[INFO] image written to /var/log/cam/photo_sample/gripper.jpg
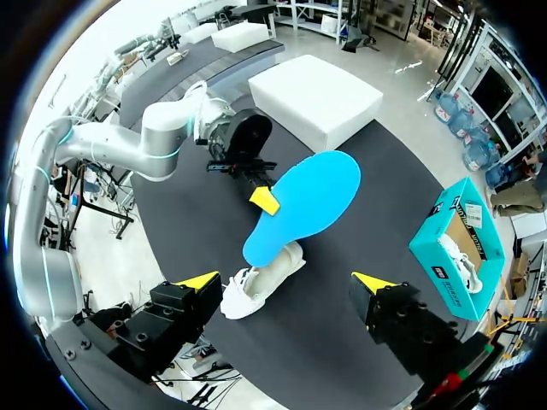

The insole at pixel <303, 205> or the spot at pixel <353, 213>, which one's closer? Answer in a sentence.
Pretty sure it's the insole at pixel <303, 205>.
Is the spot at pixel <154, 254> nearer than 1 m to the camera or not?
Yes.
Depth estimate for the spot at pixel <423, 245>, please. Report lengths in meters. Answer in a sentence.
The depth is 0.382 m.
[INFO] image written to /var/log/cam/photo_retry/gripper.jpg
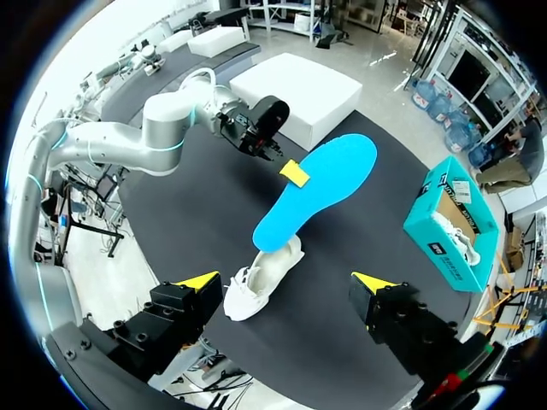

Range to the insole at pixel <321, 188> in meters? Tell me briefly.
Around 0.267 m.
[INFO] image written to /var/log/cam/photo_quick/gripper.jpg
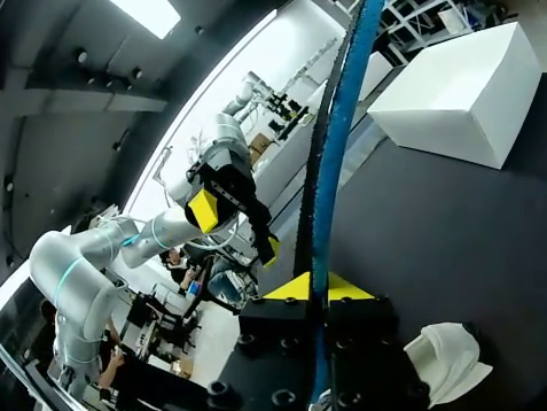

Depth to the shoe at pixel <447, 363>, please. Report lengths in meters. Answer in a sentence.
I'd estimate 0.141 m.
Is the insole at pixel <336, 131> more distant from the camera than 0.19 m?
No.
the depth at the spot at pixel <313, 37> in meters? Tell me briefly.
Maybe 3.794 m.
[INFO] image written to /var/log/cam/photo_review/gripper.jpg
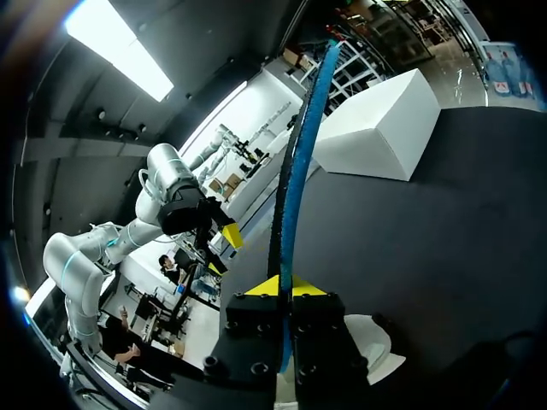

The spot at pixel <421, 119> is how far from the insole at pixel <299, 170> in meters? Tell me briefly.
Around 0.412 m.
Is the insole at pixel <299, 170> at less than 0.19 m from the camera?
Yes.
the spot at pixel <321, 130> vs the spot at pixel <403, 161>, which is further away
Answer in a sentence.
The spot at pixel <321, 130> is further away.
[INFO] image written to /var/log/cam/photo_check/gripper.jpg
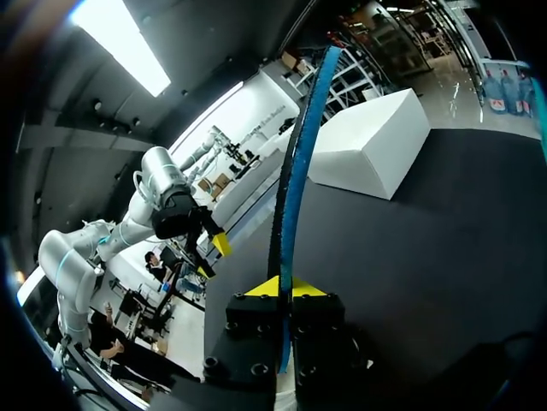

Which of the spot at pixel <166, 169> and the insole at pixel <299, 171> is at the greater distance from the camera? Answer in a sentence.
The spot at pixel <166, 169> lies farther out.
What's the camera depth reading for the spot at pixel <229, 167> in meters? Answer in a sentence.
It's about 3.905 m away.
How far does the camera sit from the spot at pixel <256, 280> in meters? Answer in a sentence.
That's 0.509 m.
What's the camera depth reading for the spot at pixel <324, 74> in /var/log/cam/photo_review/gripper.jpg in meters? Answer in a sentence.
It's roughly 0.073 m from the lens.
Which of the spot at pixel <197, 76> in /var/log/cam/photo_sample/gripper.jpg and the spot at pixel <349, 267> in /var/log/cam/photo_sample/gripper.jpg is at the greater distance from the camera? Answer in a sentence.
The spot at pixel <197, 76> in /var/log/cam/photo_sample/gripper.jpg is deeper.
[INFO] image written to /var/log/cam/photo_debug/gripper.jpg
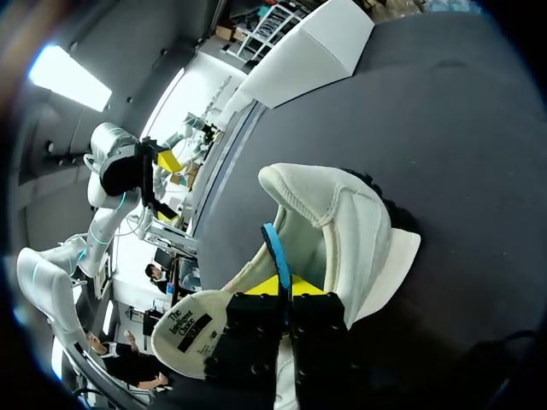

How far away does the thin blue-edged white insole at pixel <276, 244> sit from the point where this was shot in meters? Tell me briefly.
Around 0.105 m.
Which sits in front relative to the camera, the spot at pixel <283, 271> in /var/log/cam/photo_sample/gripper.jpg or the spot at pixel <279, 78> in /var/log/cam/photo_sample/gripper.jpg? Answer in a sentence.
The spot at pixel <283, 271> in /var/log/cam/photo_sample/gripper.jpg is nearer.
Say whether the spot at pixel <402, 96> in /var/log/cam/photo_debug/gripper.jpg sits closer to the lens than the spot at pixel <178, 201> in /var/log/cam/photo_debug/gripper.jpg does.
Yes.
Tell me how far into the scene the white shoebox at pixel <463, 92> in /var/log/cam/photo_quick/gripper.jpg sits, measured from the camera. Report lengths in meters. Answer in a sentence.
The depth is 0.259 m.
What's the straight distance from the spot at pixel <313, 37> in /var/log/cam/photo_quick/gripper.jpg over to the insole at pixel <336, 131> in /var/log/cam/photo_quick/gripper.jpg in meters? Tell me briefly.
About 4.949 m, straight-line.
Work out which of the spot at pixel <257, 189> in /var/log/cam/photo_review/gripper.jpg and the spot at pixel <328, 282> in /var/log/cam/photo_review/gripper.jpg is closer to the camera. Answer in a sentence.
The spot at pixel <328, 282> in /var/log/cam/photo_review/gripper.jpg is in front.
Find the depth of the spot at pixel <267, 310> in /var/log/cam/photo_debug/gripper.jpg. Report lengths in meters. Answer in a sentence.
It's 0.069 m away.
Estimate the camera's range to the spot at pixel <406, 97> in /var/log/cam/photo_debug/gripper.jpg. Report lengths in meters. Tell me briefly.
Roughly 0.157 m.
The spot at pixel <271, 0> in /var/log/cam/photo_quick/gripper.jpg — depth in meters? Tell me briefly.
Looks like 3.475 m.
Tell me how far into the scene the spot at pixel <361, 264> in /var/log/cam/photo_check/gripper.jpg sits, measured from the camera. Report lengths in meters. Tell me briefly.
About 0.302 m from the camera.
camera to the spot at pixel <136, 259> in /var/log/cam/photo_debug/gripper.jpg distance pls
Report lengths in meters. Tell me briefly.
About 3.649 m.
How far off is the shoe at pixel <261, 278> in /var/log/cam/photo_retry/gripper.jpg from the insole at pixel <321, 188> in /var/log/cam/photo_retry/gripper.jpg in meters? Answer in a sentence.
The distance is about 0.253 m.
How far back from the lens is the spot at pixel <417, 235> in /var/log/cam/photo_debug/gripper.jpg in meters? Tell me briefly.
Looks like 0.114 m.
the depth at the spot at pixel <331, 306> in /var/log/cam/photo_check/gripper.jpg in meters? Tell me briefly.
Close to 0.076 m.
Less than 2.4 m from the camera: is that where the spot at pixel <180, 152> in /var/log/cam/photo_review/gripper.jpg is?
No.
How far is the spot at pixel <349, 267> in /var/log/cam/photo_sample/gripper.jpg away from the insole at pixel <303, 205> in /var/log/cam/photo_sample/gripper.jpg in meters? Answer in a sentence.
It's about 0.330 m.
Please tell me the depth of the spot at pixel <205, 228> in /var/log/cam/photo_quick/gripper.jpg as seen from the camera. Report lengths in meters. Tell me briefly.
Looks like 0.230 m.
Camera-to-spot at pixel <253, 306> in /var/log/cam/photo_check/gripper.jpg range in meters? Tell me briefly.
0.074 m or so.
